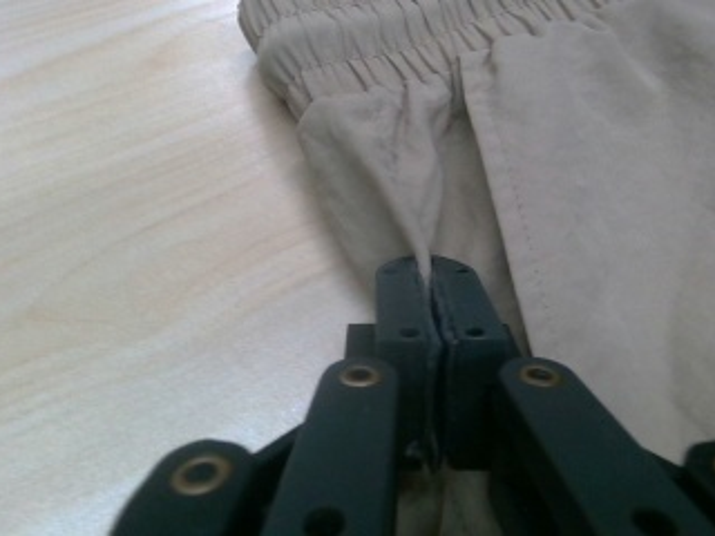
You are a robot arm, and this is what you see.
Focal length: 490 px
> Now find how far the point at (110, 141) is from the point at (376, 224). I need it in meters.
0.083 meters.
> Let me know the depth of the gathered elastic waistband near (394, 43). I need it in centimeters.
14.4 centimeters.
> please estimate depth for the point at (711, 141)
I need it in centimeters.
13.7 centimeters.
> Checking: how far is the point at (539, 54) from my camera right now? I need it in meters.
0.149 meters.
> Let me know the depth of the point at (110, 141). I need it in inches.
5.4 inches.
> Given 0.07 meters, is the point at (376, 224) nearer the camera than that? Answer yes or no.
No.
